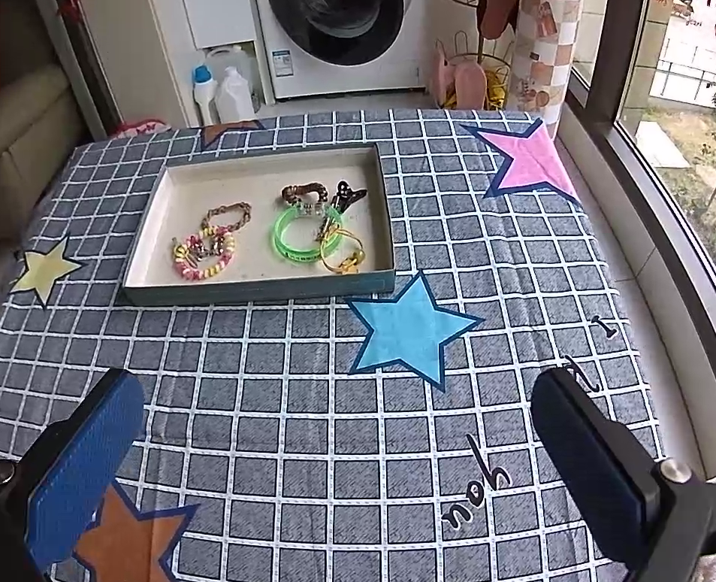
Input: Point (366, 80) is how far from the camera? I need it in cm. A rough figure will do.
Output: 159 centimeters
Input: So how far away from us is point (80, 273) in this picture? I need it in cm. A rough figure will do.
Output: 51 centimeters
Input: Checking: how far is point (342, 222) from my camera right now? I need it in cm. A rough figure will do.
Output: 51 centimeters
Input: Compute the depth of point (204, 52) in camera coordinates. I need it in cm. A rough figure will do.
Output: 149 centimeters
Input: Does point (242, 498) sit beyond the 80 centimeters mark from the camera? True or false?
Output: False
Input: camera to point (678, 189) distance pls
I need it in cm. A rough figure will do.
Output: 103 centimeters
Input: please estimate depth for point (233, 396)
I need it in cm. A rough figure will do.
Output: 41 centimeters
